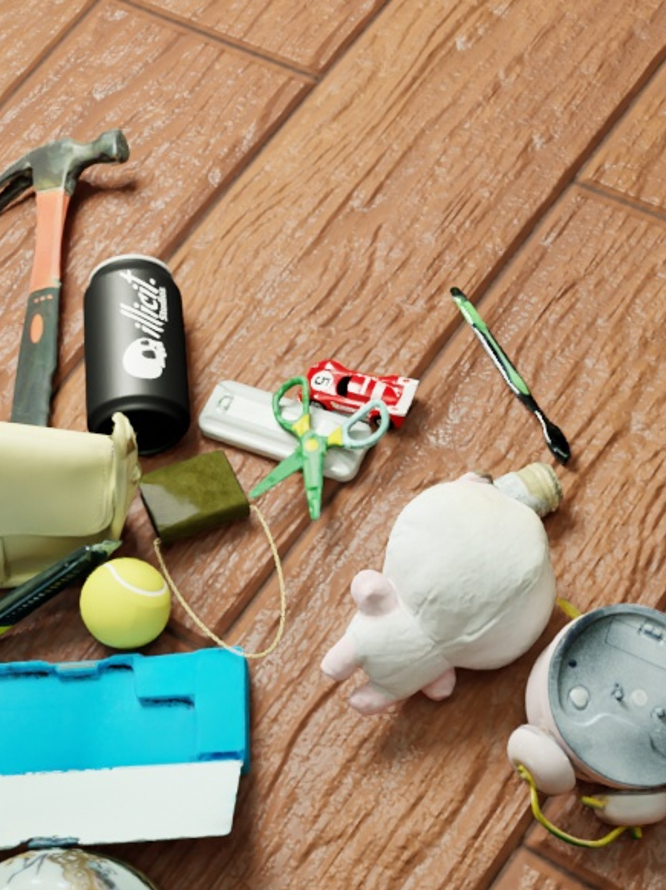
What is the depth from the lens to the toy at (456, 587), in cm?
94.5
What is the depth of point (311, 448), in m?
1.04
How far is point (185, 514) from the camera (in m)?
1.02
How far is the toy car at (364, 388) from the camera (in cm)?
108.6
